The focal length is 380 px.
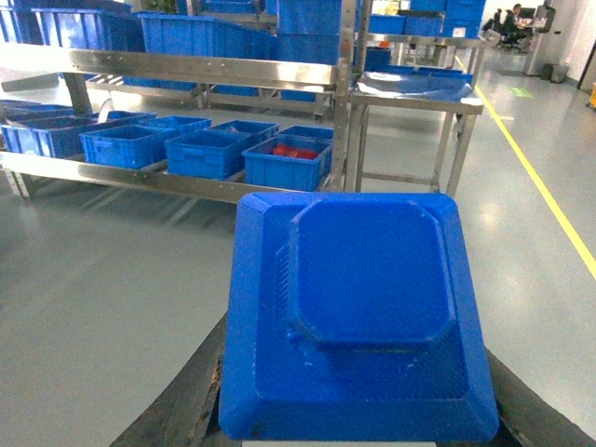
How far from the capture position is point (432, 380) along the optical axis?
6.2 centimetres

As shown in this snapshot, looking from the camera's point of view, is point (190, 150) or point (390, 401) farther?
point (190, 150)

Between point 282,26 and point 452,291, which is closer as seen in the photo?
point 452,291

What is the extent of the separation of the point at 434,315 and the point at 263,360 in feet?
0.095

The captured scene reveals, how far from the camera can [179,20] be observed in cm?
150.3

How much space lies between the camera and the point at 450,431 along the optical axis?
6.4 centimetres

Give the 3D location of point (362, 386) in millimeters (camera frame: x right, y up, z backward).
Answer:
(9, -25, -62)

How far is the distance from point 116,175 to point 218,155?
561 millimetres

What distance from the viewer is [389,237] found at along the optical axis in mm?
67

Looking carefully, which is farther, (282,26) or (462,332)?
(282,26)

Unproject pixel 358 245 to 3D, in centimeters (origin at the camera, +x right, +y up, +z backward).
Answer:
(0.9, -0.2, -6.6)

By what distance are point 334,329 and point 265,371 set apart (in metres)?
0.013

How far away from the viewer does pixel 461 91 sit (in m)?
1.695

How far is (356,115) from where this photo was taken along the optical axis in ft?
5.436

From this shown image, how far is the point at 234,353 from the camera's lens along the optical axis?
0.211 ft

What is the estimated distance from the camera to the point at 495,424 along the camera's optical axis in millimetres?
64

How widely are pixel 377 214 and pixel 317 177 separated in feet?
5.471

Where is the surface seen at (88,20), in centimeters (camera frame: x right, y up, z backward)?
(-89.8, 88.2, -154.1)

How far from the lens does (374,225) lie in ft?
0.222

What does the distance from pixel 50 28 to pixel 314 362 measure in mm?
2098

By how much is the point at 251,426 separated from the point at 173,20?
176.5 cm
